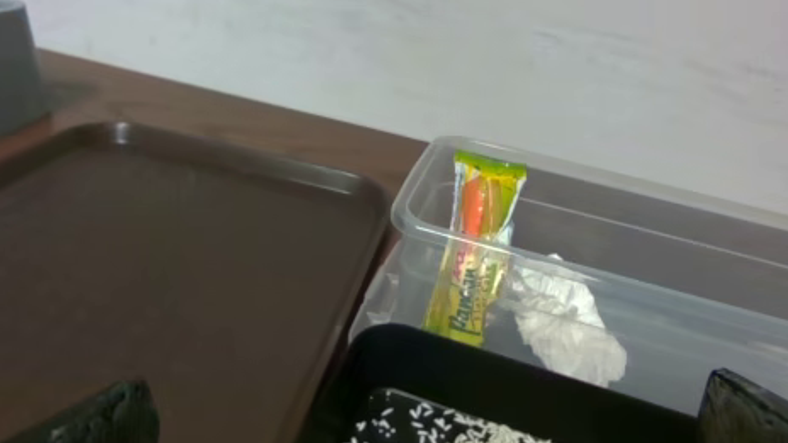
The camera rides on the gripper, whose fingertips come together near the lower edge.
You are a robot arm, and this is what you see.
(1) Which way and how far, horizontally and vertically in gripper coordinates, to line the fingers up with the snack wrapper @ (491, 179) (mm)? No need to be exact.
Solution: right: 46 and down: 49
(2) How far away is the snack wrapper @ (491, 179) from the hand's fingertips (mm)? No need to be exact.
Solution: 266
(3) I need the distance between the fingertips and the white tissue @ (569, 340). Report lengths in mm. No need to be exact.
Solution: 253
